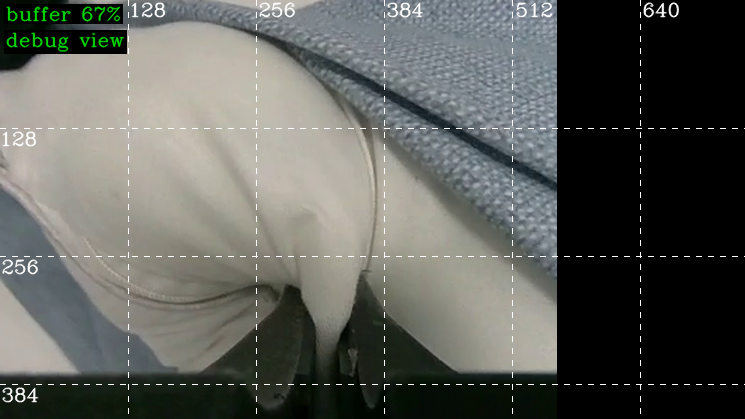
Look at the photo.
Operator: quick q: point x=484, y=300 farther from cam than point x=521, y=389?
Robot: Yes
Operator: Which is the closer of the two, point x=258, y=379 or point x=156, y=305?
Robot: I'd say point x=258, y=379.
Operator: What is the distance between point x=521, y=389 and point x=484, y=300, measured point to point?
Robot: Looks like 12.4 centimeters.
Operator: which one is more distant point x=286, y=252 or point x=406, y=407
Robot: Point x=286, y=252 sits farther back.
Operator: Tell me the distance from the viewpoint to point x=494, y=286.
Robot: Approximately 14.8 centimeters.
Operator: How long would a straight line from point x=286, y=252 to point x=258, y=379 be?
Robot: About 5.6 centimeters, straight-line.
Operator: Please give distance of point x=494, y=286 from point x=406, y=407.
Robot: Roughly 12.5 centimeters.
